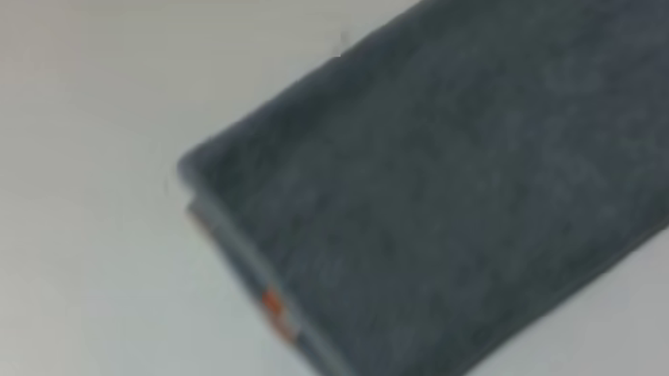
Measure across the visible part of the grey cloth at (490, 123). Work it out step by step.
Real size ≈ 18.4 cm
Opposite edges: (410, 12), (599, 272)
Size in pixels = sqrt((599 - 410)^2 + (272 - 12)^2) = 321 px
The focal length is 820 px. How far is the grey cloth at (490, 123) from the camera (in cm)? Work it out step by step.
Depth = focal length * real size / size in pixels = 820 * 18.4 / 321 = 47.0 cm
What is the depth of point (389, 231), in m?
0.43
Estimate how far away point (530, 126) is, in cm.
45.3
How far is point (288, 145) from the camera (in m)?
0.45
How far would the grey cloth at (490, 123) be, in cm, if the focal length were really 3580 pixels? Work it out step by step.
Depth = focal length * real size / size in pixels = 3580 * 18.4 / 321 = 205.2 cm
